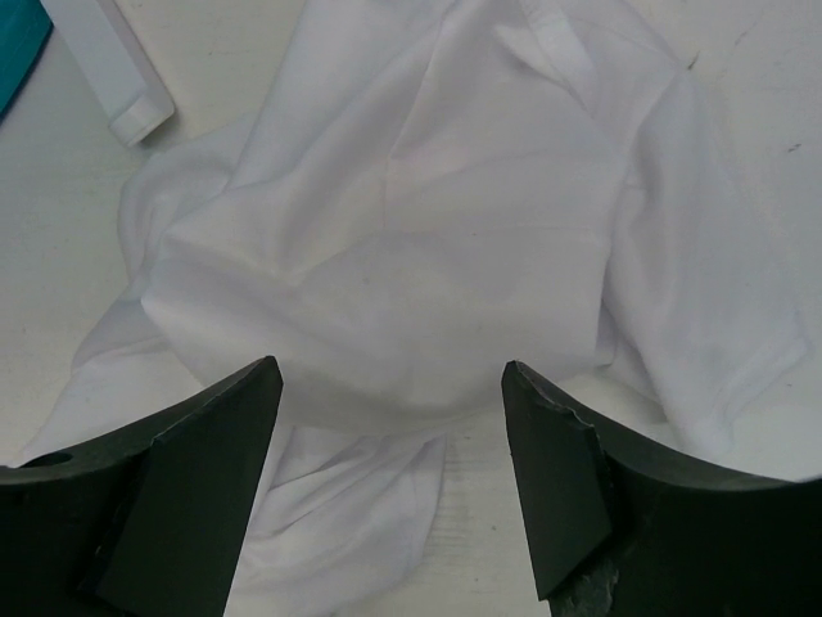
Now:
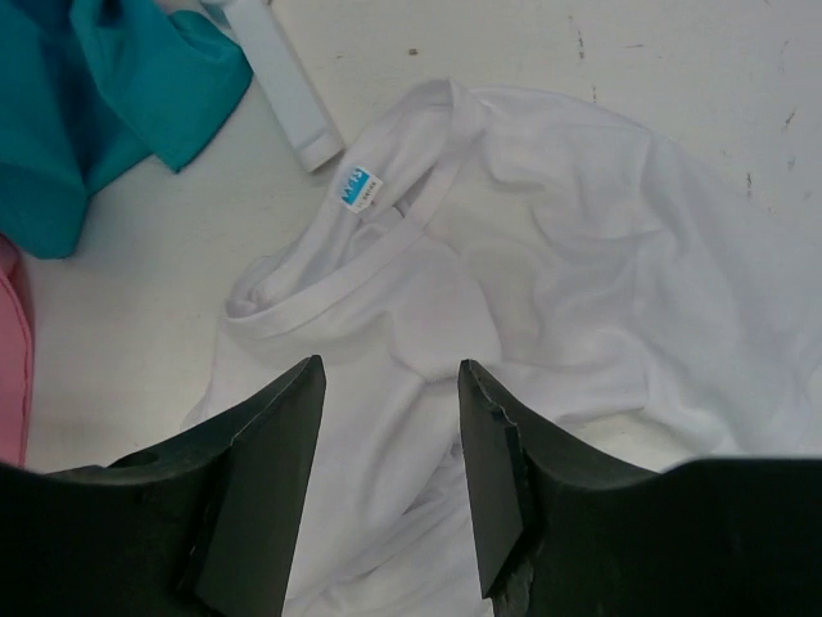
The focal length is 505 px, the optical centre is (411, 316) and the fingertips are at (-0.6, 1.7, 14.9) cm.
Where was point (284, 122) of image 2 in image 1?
[96, 87]
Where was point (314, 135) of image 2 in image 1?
[129, 100]
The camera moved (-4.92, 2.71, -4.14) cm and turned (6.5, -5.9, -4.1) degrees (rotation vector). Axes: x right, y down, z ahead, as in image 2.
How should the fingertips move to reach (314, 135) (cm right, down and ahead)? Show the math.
In image 1: (129, 100)
Lens distortion: small
Corrected for the turn = (129, 100) rotated by (-6.5, 5.9, 4.1) degrees = (216, 157)
Disparity in x = 216 - 314 = -98 px
Pixels from centre = 216 - 411 = -195 px
Depth = (focal length * move right - pixels from centre * move ahead) / disparity = (505 * (-4.92) - (-195) * (-4.14)) / (-98) = (-2484.6 - 807.3) / (-98) = -3291.9 / (-98) = 33.6 cm
Right of the camera = (x - centre x) * depth / focal length = (314 - 411) * 33.6 / 505 = -6.5 cm
Down from the camera = (y - centre y) * depth / focal length = (135 - 316) * 33.6 / 505 = -12.0 cm
Offset = (right, down, depth) - fingertips = (-6.5, -12.0, 33.6) - (-0.6, 1.7, 14.9) = (-5.9, -13.7, 18.7) cm
Would closing now pinch that exact spot? no
